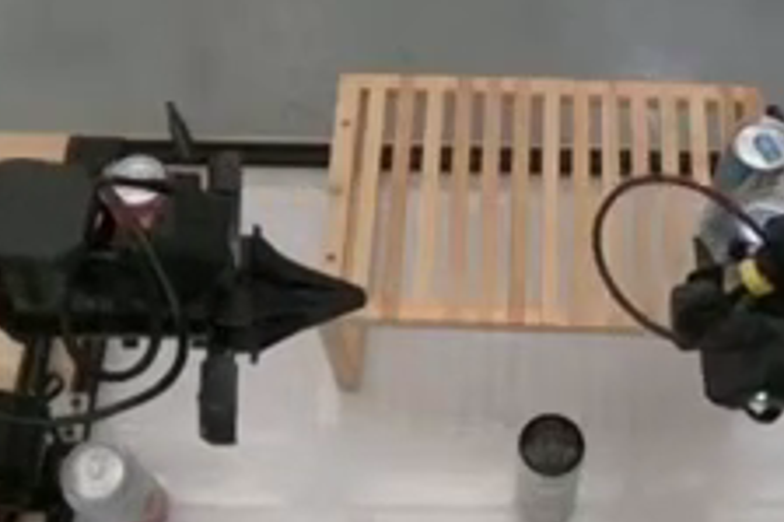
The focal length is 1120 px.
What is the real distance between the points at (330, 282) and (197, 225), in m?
0.105
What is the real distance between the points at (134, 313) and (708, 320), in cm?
40.1
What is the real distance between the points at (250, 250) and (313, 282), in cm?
4.3
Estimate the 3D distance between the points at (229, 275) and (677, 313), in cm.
32.0
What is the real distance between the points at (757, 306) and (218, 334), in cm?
39.4
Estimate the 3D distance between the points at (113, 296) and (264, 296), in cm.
8.4
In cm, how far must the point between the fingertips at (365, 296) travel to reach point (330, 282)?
2.4
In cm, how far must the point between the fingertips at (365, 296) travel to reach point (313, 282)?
3.5
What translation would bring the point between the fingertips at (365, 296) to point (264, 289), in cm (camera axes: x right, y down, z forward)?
-5.5, -0.3, -4.0
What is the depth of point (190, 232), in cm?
59.9
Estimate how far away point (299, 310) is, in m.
0.671
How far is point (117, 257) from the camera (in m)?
0.644
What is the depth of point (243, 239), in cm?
68.1
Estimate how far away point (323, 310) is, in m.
0.683
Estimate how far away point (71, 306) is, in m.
0.634
